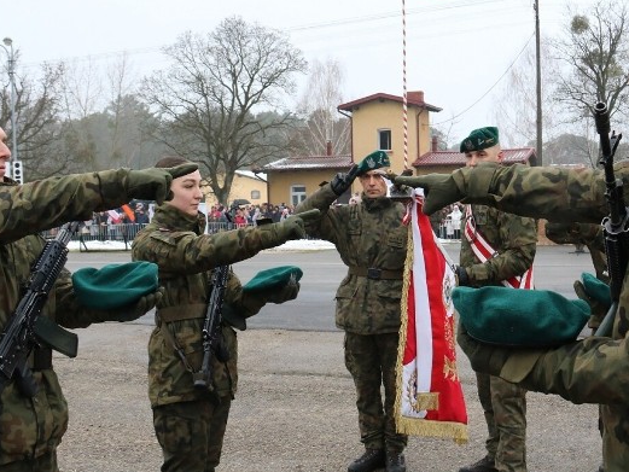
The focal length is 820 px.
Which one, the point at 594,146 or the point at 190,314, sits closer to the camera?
the point at 190,314

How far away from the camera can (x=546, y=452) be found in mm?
5788

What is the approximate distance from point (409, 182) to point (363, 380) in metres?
3.16

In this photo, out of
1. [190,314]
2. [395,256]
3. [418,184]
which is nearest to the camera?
[418,184]

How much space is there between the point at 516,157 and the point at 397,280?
36.9 m

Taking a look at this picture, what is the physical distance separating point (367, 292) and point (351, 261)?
0.88 ft

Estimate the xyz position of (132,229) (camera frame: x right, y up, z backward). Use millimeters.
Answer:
(-7419, 238, -34073)

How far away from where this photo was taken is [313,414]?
23.3ft

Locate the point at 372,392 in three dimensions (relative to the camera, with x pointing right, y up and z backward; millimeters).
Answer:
(417, -1127, -5841)

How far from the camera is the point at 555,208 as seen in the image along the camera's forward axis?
8.26 feet

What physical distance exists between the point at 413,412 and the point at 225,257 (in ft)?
6.50

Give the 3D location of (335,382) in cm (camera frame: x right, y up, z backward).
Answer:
(21, -147, -821)

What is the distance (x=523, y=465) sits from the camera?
4887mm

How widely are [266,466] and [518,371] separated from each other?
13.1ft

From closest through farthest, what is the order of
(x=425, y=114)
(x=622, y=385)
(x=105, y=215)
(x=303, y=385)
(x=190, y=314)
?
1. (x=622, y=385)
2. (x=190, y=314)
3. (x=303, y=385)
4. (x=105, y=215)
5. (x=425, y=114)

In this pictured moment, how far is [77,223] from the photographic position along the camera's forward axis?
3228 mm

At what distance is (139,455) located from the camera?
6.21 meters

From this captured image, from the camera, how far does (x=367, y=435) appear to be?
18.8 feet

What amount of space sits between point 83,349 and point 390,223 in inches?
234

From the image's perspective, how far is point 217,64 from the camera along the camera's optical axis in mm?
50283

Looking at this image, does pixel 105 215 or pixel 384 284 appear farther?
pixel 105 215

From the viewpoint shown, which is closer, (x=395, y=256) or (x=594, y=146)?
(x=395, y=256)

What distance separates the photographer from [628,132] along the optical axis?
1585 inches
